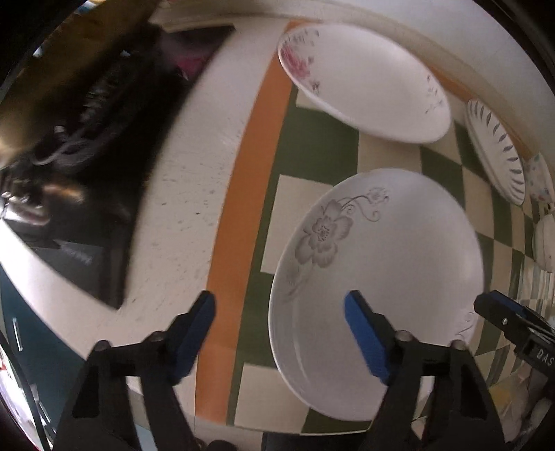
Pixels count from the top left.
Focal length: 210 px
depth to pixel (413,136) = 0.155 metres
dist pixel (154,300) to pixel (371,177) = 0.213 metres
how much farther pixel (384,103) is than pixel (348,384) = 0.063 metres
